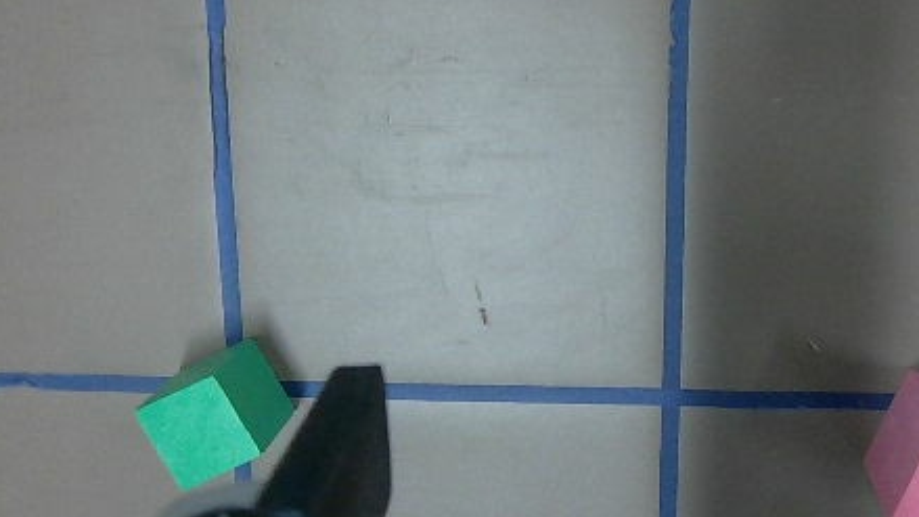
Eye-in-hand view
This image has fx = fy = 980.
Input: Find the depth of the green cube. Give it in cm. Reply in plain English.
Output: The camera is 49.4cm from the green cube.
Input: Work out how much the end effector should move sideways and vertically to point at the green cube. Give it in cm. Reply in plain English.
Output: Shift 21.6cm left and 16.5cm down.
